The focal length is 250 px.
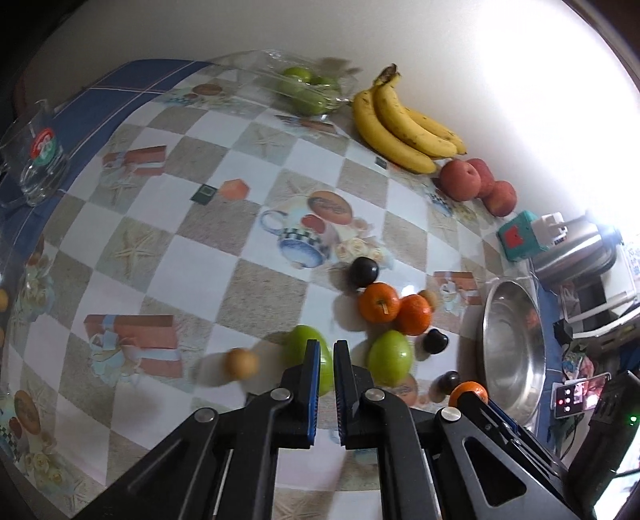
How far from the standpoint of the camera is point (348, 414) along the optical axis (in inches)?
2.84

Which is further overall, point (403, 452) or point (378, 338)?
point (378, 338)

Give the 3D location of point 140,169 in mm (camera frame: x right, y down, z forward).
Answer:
(-203, -125, 194)

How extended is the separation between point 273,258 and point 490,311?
1.026ft

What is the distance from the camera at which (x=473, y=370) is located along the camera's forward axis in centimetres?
25.9

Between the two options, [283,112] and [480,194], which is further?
[480,194]

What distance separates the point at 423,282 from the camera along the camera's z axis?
27.1 cm

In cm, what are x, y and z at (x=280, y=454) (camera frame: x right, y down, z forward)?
(-3.5, 13.8, 16.0)

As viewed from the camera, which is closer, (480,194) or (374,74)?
(374,74)

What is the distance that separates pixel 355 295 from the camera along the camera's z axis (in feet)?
0.770

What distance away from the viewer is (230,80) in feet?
0.958

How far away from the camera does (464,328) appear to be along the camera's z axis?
27.4cm

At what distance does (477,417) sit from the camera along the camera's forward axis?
13.4 centimetres

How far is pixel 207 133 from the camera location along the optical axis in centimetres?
23.4

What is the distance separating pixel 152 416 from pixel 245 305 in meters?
0.124

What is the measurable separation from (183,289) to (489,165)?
59.1cm

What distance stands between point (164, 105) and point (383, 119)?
32.4 cm

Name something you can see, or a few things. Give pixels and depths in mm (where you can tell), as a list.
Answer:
- glass mug (38, 160)
- green fruit (298, 348): 173 mm
- phone (576, 400)
